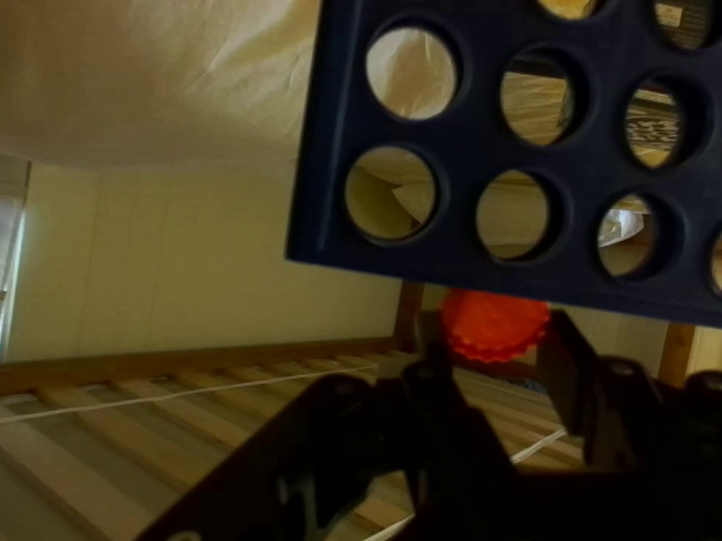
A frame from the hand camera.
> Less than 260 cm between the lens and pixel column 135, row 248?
Yes.
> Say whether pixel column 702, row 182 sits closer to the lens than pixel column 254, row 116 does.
Yes.
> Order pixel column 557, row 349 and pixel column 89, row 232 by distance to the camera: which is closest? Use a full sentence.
Out of pixel column 557, row 349 and pixel column 89, row 232, closest to the camera is pixel column 557, row 349.
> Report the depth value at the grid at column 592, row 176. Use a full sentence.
The picture puts the grid at column 592, row 176 at a depth of 14.4 cm.
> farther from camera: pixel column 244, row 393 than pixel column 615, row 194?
Yes.
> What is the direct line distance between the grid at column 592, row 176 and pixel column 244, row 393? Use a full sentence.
Measured point to point, the grid at column 592, row 176 and pixel column 244, row 393 are 124.9 cm apart.
